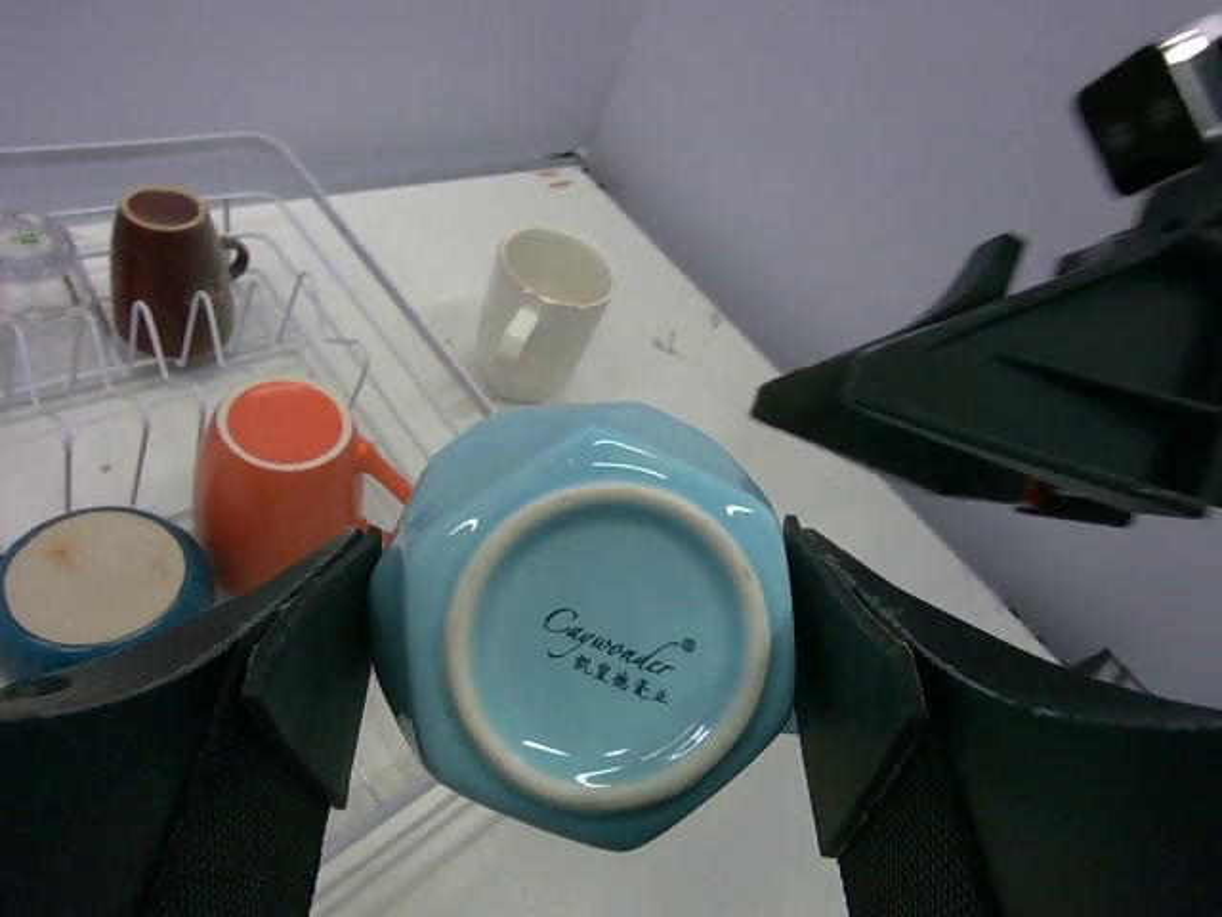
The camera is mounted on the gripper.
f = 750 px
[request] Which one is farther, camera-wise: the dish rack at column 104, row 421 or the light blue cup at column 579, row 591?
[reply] The dish rack lies farther out.
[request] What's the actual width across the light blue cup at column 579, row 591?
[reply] Best guess: 67 millimeters.
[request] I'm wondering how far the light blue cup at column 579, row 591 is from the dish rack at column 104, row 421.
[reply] Close to 448 millimeters.
